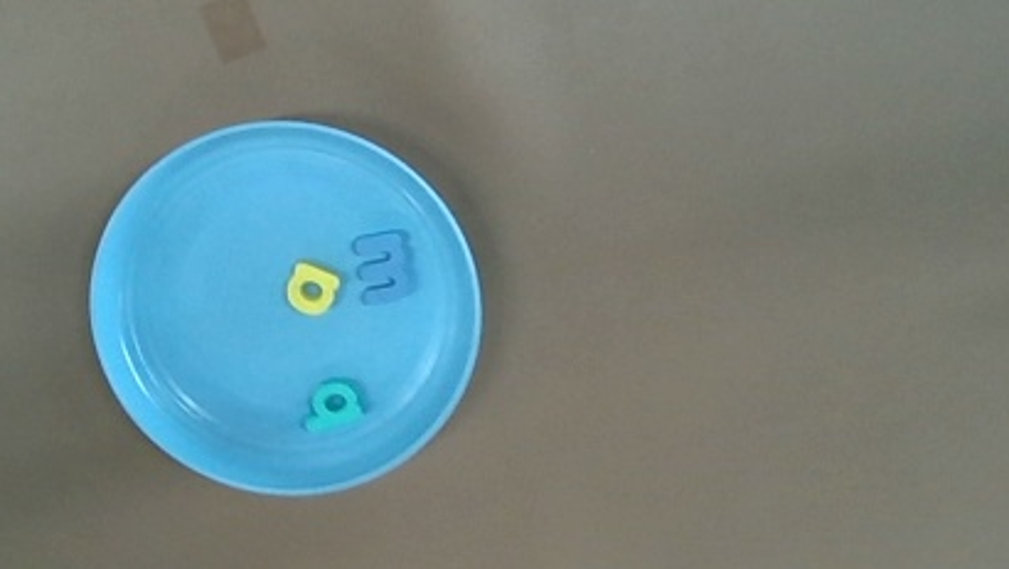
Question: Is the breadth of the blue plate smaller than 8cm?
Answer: No

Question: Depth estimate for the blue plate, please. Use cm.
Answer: 49.9cm

